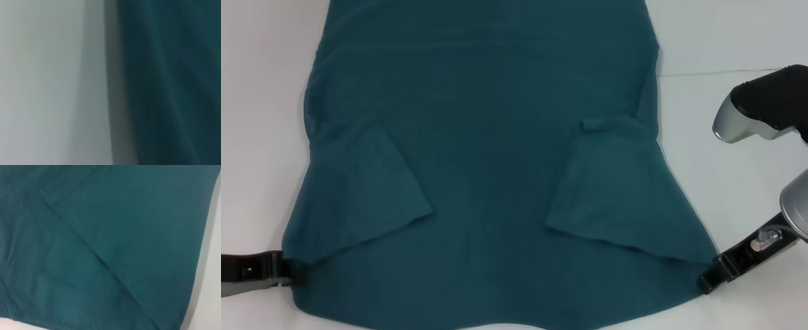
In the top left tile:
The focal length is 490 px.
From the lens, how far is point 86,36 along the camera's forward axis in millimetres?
225

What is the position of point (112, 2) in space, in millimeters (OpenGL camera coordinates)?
(1, 40, -241)

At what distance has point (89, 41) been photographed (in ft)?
0.74

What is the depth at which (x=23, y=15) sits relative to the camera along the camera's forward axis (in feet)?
0.69

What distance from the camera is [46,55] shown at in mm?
210

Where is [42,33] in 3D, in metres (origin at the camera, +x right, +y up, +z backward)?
(-0.029, 0.021, -0.213)

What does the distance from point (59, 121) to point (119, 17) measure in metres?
0.07

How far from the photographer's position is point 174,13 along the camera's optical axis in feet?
0.83

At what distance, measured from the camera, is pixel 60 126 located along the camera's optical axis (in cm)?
20.1

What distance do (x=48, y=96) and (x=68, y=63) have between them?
1.9 cm

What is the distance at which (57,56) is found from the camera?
0.697ft

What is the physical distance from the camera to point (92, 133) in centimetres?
20.7

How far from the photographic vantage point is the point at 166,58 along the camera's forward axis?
0.24 metres

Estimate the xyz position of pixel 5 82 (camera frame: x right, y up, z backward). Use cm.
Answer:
(-4.2, 0.0, -19.5)

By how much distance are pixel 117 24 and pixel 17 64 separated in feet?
0.20

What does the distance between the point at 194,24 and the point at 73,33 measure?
7.0cm

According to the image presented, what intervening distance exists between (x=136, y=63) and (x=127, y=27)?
20 mm

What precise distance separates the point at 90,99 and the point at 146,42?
0.04 meters
